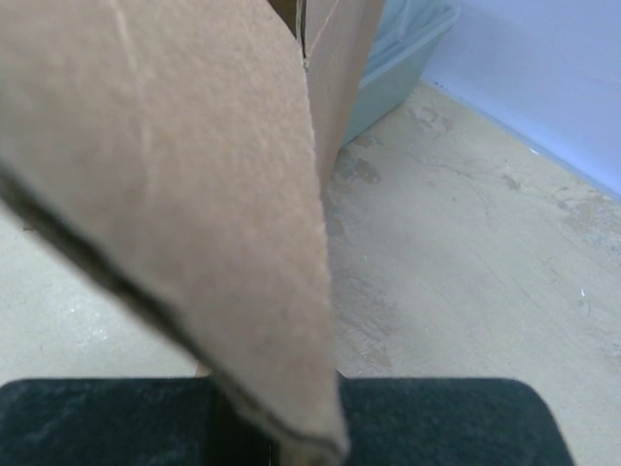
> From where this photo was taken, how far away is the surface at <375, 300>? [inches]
Approximately 14.8 inches.
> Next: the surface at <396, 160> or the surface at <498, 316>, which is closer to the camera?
The surface at <498, 316>.
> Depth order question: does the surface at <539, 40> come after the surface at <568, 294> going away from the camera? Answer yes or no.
Yes.
